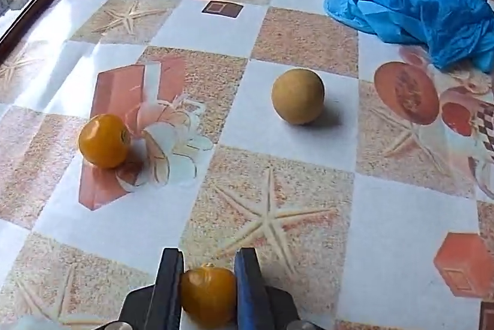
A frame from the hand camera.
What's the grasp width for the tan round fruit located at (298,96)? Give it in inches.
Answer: 1.0 in
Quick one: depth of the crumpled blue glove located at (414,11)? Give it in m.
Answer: 0.193 m
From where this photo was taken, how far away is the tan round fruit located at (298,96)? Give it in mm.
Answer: 157 mm
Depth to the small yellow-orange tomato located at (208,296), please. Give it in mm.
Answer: 109 mm
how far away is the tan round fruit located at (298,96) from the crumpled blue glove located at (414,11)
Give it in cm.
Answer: 12.0 cm
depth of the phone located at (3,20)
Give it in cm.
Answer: 25.3 cm
